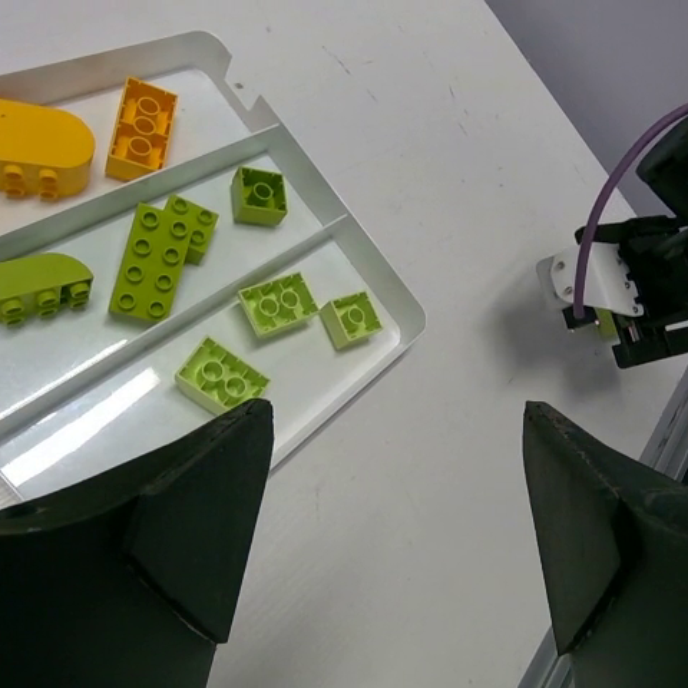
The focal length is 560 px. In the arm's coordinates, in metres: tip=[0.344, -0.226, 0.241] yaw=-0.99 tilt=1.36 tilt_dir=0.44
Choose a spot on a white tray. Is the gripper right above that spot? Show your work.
White tray: at (73, 394)
Spot straight below the gripper: (194, 516)
Gap right in the image ≈ -0.075 m
Gap up in the image ≈ 0.057 m
Image right, in the arm's axes = (cos(yaw), sin(yaw)) = (cos(-0.99), sin(-0.99)) = (0.549, -0.836)
Image up, in the arm's axes = (-sin(yaw), cos(yaw)) = (0.836, 0.549)
Move = gap right · image right + gap up · image up = -0.075 · (0.549, -0.836) + 0.057 · (0.836, 0.549) = (0.006, 0.094) m
New position = tip + move = (0.344, -0.226) + (0.006, 0.094) = (0.350, -0.132) m
Distance to move = √(0.006² + 0.094²) = 0.094 m
Lined up (within 0.02 m)? 0.094 ≥ 0.02, so no
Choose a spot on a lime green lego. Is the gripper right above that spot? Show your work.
Lime green lego: at (45, 283)
Spot straight below the gripper: (194, 516)
Gap right in the image ≈ -0.101 m
Gap up in the image ≈ 0.105 m
Image right, in the arm's axes = (cos(yaw), sin(yaw)) = (cos(-0.99), sin(-0.99)) = (0.549, -0.836)
Image up, in the arm's axes = (-sin(yaw), cos(yaw)) = (0.836, 0.549)
Move = gap right · image right + gap up · image up = -0.101 · (0.549, -0.836) + 0.105 · (0.836, 0.549) = (0.032, 0.142) m
New position = tip + move = (0.344, -0.226) + (0.032, 0.142) = (0.376, -0.084) m
Distance to move = √(0.032² + 0.142²) = 0.146 m
Lined up (within 0.02 m)? 0.146 ≥ 0.02, so no
